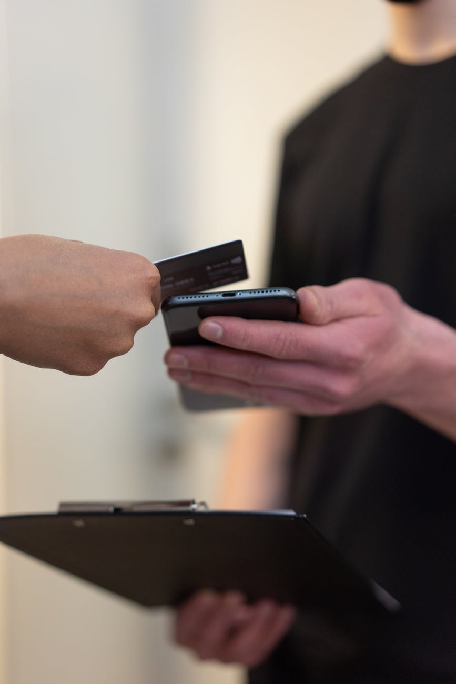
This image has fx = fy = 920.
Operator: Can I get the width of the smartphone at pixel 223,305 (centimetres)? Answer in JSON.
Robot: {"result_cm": 7.1}
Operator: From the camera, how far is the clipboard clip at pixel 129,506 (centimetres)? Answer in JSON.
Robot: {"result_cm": 53.9}
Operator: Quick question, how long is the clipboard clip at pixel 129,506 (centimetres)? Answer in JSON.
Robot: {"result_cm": 8.8}
